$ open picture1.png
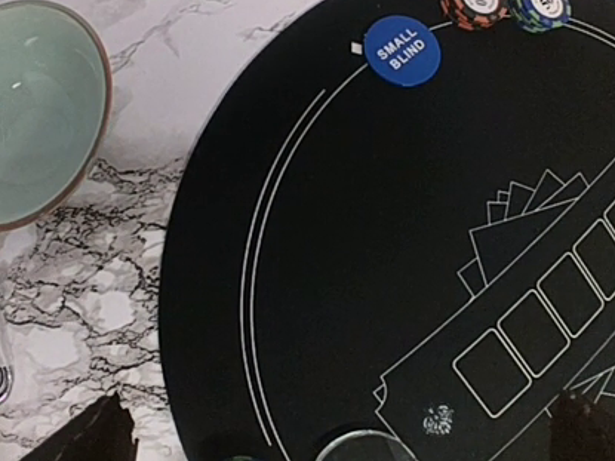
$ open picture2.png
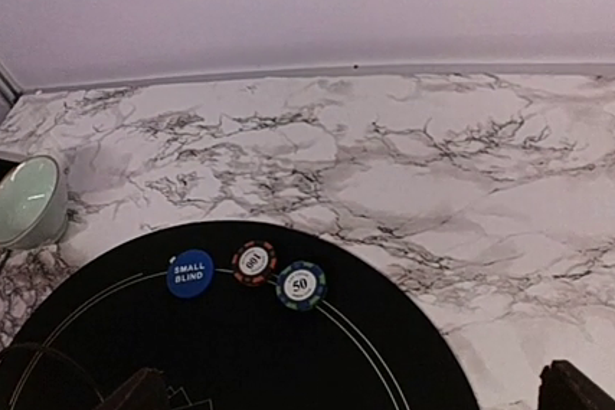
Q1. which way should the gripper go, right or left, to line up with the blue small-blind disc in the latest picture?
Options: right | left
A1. left

